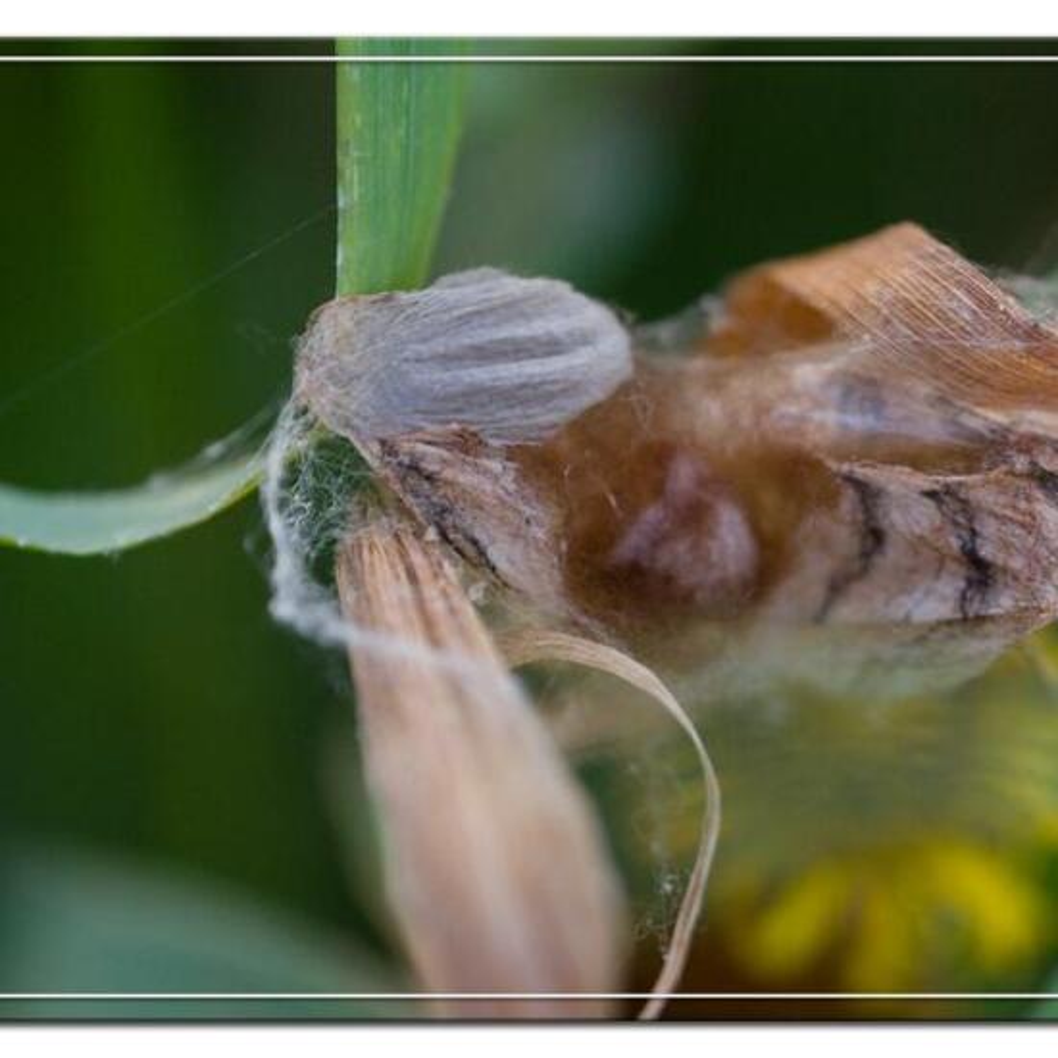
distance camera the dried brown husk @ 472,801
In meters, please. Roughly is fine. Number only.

0.12

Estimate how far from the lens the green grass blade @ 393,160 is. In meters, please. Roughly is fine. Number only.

0.14

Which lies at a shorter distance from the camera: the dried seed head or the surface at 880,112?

dried seed head

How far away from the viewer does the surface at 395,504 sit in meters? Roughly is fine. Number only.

0.14

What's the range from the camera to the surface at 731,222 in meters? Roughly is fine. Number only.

0.19

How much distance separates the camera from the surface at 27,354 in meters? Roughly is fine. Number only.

0.17

